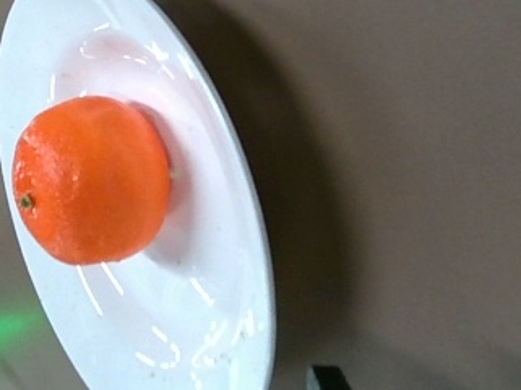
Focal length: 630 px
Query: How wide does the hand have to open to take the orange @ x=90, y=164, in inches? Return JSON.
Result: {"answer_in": 2.5}
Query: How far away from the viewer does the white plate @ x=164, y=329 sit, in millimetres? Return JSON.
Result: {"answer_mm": 288}
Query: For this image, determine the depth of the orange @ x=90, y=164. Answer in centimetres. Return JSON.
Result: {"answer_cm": 23.7}
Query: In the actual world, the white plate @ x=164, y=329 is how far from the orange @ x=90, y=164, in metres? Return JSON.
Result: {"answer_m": 0.095}
